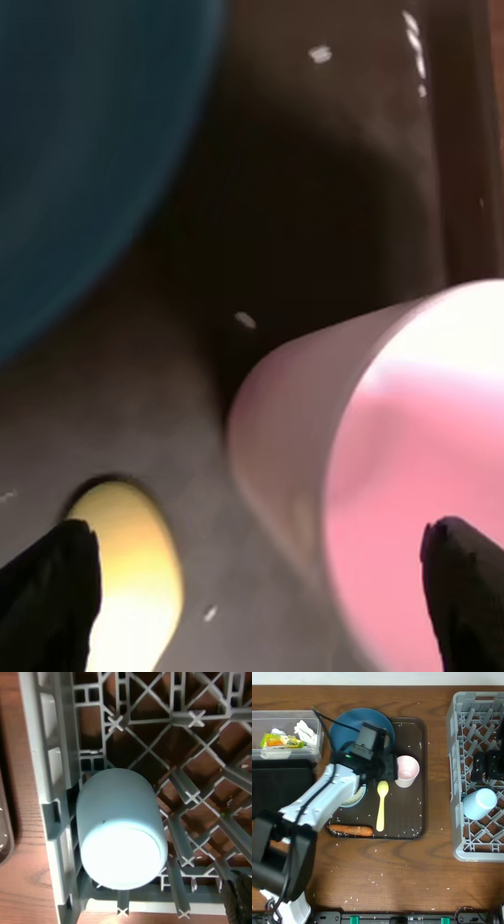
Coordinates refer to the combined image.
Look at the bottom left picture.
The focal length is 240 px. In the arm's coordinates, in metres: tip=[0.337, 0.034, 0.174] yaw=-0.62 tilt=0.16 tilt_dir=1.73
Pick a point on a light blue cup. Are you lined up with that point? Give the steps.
Light blue cup: at (119, 832)
Where the gripper would land: (109, 831)
Offset right in the image ~ 0.005 m
Offset up in the image ~ 0.000 m
Image right, in the arm's axes = (cos(yaw), sin(yaw)) = (cos(-0.62), sin(-0.62)) = (0.814, -0.581)
Image up, in the arm's axes = (-sin(yaw), cos(yaw)) = (0.581, 0.814)
Move = offset right * image right + offset up * image up = 0.005 * (0.814, -0.581) + 0.000 * (0.581, 0.814) = (0.004, -0.003) m
New position = tip + move = (0.337, 0.034) + (0.004, -0.003) = (0.341, 0.031) m
Distance to move = sqrt(0.004**2 + (-0.003)**2) = 0.005 m
Lined up (within 0.02 m)? 0.005 < 0.02, so yes
